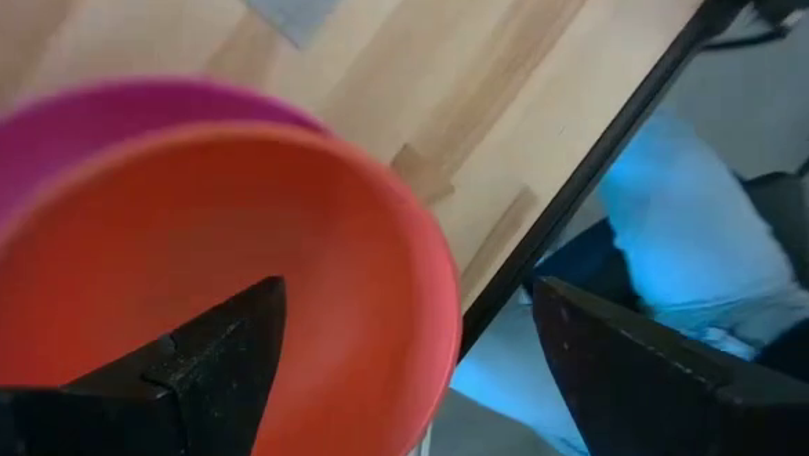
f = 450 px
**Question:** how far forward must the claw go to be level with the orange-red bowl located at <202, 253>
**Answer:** Approx. 7.6 cm.

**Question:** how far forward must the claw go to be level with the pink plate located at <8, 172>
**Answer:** Approx. 5.7 cm.

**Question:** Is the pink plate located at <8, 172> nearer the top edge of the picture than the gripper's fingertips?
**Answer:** Yes.

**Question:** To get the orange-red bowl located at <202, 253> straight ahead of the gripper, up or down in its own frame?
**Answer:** Move the gripper down.

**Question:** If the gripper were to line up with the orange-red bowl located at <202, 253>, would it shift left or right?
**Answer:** It's left for the orange-red bowl located at <202, 253>.

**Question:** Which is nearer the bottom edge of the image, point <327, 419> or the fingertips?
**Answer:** Point <327, 419> is nearer the bottom of the image than the fingertips.

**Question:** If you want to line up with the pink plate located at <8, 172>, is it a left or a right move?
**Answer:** I'd say left.

